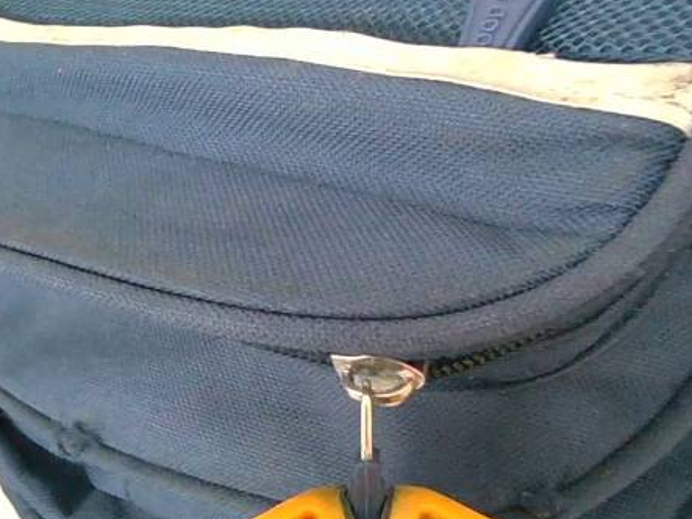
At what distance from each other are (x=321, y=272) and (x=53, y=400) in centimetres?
9.0

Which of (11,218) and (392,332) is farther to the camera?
(11,218)

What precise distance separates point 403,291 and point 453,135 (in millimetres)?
24

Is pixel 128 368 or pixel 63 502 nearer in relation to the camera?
pixel 128 368

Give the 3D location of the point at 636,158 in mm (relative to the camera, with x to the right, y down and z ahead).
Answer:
(39, -13, 81)

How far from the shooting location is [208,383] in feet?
0.388

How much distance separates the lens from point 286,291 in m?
0.089

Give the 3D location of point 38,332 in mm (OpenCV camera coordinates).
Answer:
(-73, 17, 147)

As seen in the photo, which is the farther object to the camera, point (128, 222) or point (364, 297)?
point (128, 222)

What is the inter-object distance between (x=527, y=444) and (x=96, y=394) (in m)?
0.091

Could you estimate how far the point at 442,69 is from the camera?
0.093 metres

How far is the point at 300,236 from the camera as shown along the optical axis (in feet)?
0.314

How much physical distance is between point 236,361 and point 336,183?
4.0 centimetres

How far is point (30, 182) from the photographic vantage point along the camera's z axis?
0.122 metres

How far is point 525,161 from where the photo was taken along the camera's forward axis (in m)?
0.086

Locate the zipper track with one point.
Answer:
[497, 352]

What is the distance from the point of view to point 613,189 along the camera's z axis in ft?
0.267

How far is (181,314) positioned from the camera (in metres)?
0.095
